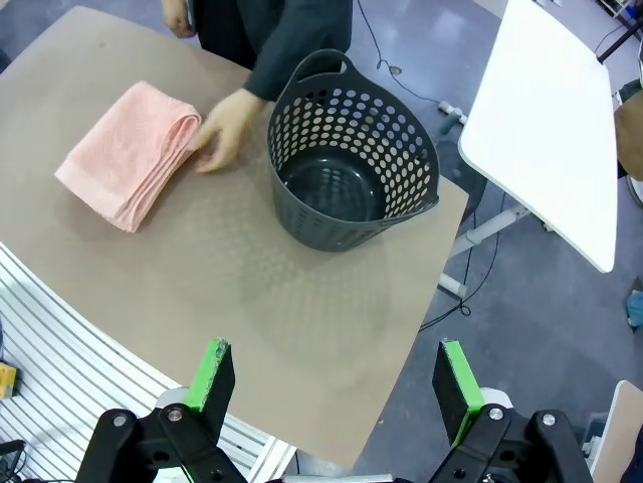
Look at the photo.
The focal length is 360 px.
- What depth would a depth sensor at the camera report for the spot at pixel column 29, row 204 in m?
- 0.549 meters
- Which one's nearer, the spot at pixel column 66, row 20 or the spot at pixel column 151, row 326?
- the spot at pixel column 151, row 326
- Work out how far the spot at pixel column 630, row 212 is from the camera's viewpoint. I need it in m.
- 2.080 meters
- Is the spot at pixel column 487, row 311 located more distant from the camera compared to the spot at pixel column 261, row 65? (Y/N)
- Y
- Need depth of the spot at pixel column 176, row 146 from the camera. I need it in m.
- 0.587 meters
